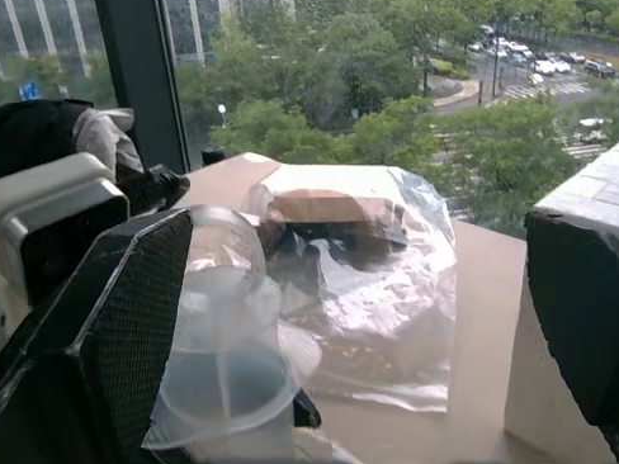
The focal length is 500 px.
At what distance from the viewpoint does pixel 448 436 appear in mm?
326

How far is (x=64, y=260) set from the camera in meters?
0.173

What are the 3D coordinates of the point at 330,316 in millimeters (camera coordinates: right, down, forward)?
(16, 68, 409)

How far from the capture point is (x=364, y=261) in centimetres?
43.7

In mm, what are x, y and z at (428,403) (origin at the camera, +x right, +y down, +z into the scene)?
(80, 116, 347)

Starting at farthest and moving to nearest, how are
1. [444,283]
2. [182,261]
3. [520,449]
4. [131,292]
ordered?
[444,283] → [520,449] → [182,261] → [131,292]

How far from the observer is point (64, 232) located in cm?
16.7

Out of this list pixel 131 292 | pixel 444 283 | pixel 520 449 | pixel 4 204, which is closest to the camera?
pixel 131 292

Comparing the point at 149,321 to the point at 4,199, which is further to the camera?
the point at 4,199

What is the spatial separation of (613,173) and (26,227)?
0.309 meters

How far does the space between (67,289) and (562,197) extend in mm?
274

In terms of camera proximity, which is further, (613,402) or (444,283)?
(444,283)

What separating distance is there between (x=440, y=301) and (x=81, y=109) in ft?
2.493

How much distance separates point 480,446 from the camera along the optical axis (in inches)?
12.47

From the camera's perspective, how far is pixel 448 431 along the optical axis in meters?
0.329

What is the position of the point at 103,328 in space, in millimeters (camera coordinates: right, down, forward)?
(-26, 12, 64)

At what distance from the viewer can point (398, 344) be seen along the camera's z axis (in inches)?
15.11

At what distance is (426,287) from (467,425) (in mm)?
112

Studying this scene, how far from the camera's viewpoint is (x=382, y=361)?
0.377m

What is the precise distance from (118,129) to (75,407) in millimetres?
879

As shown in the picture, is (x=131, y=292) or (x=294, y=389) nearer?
(x=131, y=292)

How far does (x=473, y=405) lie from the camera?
13.42 inches
